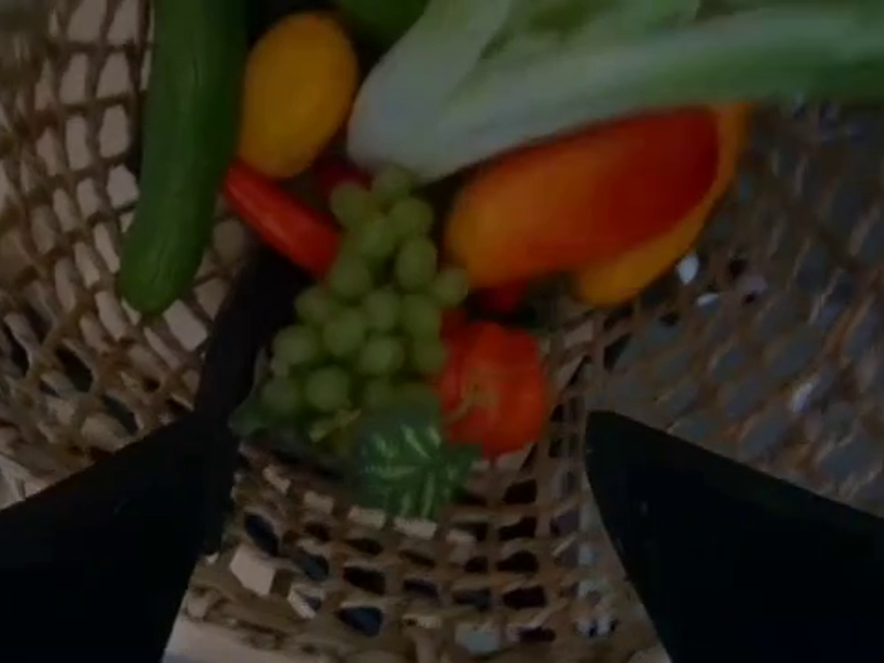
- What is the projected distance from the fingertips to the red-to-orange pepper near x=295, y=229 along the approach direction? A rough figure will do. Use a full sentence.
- Projected onto the approach axis, the distance from the fingertips to the red-to-orange pepper near x=295, y=229 comes to 0.18 meters.
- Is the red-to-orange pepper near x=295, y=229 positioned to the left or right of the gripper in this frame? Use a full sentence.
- To grasp the red-to-orange pepper near x=295, y=229, the jaws have to slide left.
